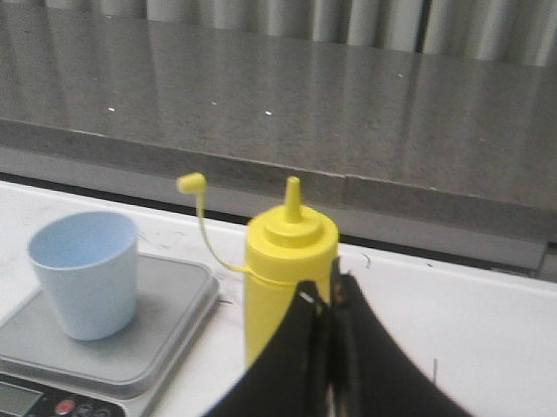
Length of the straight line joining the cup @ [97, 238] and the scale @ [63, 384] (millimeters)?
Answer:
Looks like 110 mm.
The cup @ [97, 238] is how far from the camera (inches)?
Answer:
Estimated at 15.8 in.
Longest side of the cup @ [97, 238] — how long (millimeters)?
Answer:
97 mm, roughly.
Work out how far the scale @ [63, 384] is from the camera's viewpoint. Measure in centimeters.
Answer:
Its depth is about 37.2 cm.
